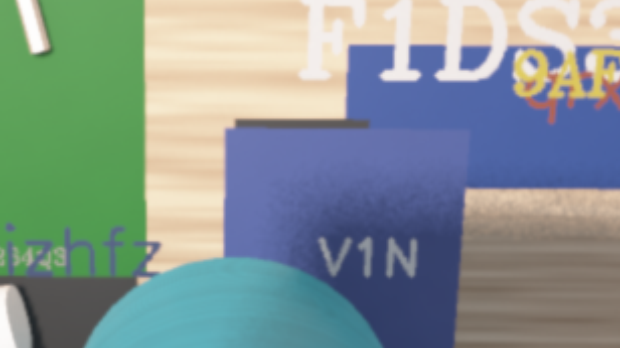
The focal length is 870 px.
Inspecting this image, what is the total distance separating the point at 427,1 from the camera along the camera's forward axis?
163 mm

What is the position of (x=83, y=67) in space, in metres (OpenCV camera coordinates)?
(-0.042, -0.020, 0.158)

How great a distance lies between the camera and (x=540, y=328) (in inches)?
6.92

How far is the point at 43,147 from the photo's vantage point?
15.9 cm

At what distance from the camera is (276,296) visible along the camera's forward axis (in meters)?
0.145

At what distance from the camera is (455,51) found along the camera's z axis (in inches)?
6.49

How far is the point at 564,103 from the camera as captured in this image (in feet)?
0.554

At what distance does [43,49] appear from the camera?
0.153m

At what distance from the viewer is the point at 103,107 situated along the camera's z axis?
0.159 metres

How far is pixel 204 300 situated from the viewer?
0.141 metres
